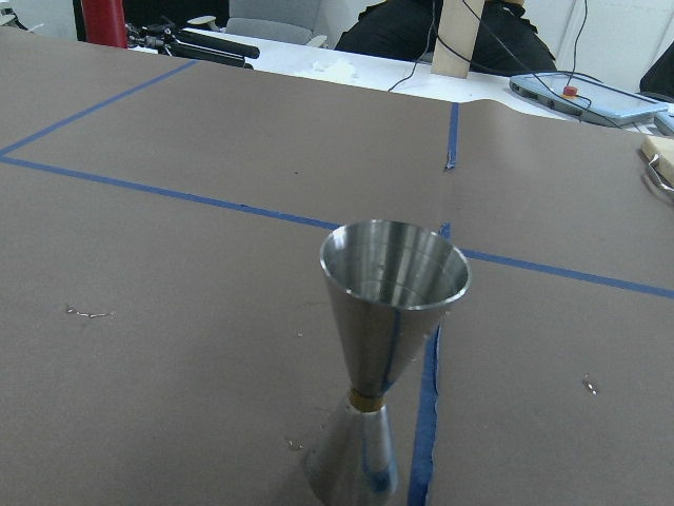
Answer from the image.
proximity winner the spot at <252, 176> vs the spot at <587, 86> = The spot at <252, 176>
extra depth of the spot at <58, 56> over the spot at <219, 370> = 0.45 metres
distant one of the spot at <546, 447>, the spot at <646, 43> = The spot at <646, 43>
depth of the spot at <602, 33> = 2.26 metres
